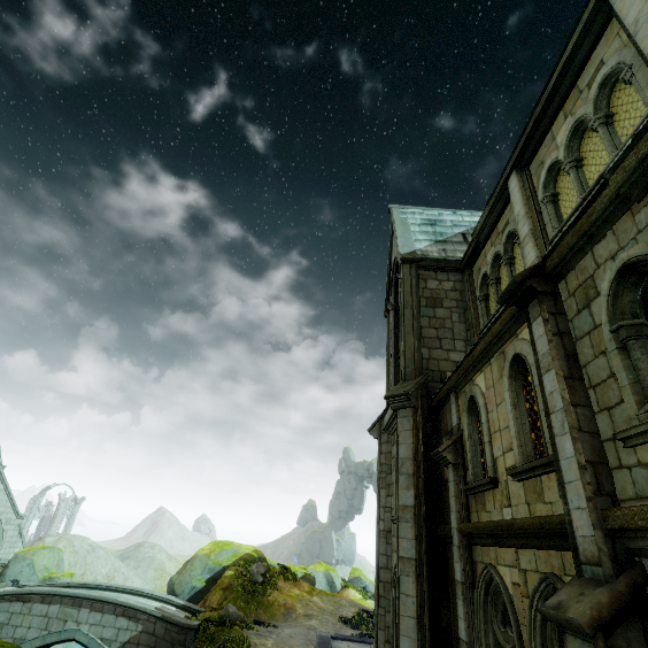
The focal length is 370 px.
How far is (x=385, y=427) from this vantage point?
14.5 m

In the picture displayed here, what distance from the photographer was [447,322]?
13.3m

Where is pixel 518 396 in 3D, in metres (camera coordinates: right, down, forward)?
(3.55, 1.34, 6.91)

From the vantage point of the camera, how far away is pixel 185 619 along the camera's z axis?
18.1 m

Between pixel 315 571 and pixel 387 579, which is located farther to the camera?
pixel 315 571

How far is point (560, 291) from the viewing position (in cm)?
576

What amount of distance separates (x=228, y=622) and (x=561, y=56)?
79.4 ft

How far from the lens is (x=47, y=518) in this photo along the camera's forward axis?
247ft

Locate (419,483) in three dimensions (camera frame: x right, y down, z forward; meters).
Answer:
(2.62, 4.38, 10.25)

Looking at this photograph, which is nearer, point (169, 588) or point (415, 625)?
point (415, 625)

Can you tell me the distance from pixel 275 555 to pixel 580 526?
287 ft

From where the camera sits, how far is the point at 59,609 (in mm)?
17936

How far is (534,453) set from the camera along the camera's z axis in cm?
635

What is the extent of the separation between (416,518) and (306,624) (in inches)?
623

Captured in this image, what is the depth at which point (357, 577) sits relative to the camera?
143 feet

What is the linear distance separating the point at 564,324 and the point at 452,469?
5111 mm

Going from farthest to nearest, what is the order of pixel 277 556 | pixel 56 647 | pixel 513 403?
pixel 277 556 → pixel 56 647 → pixel 513 403

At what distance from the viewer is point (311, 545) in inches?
2845

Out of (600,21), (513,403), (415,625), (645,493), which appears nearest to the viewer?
(645,493)

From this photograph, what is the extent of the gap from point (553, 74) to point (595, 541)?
941 cm

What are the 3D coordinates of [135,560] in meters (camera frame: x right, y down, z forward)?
(-31.37, 39.07, 59.19)

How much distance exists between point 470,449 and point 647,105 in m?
7.18

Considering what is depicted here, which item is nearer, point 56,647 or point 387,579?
point 387,579
